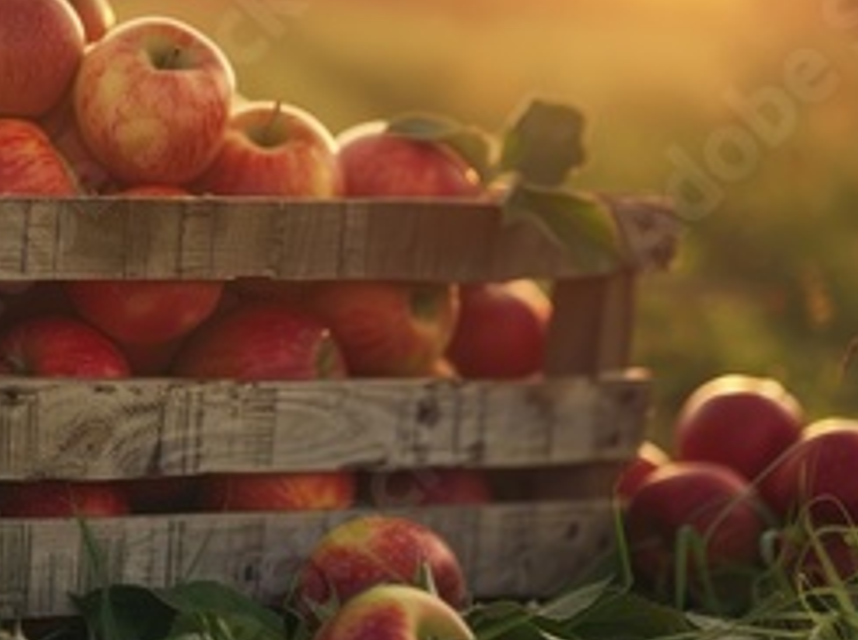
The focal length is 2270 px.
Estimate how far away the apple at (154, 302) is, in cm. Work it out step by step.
Opposite edges: (144, 185), (144, 352)
Actual span ≈ 24.4 cm
Apparent span = 352 − 185 = 167 px
Depth = focal length × actual span / apparent span = 2270 × 24.4 / 167 = 331.7 cm
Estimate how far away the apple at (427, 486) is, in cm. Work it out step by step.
Opposite edges: (364, 490), (489, 486)
Actual span ≈ 20.2 cm
Apparent span = √((489 − 364)² + (490 − 486)²) = 125 px
Depth = focal length × actual span / apparent span = 2270 × 20.2 / 125 = 366.8 cm
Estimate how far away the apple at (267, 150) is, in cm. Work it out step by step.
Opposite edges: (192, 187), (341, 192)
Actual span ≈ 22.9 cm
Apparent span = √((341 − 192)² + (192 − 187)²) = 149 px
Depth = focal length × actual span / apparent span = 2270 × 22.9 / 149 = 348.9 cm
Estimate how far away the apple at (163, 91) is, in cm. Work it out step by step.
Opposite edges: (153, 17), (153, 185)
Actual span ≈ 24.7 cm
Apparent span = 185 − 17 = 168 px
Depth = focal length × actual span / apparent span = 2270 × 24.7 / 168 = 333.7 cm
